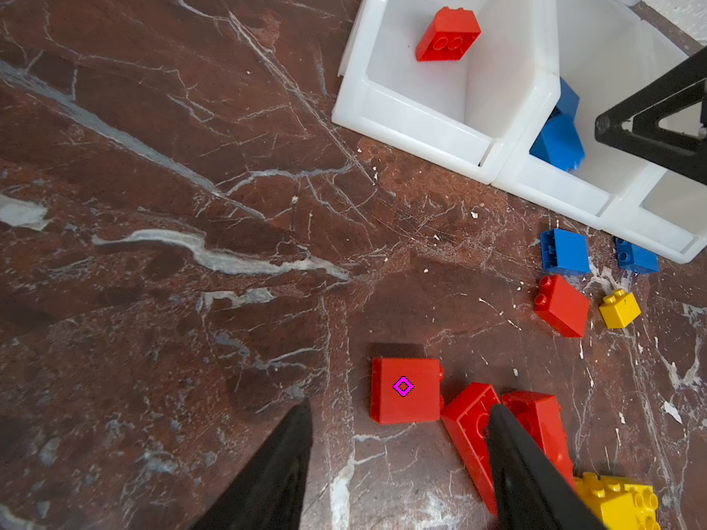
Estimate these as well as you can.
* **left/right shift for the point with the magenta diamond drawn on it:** 0.4 cm right
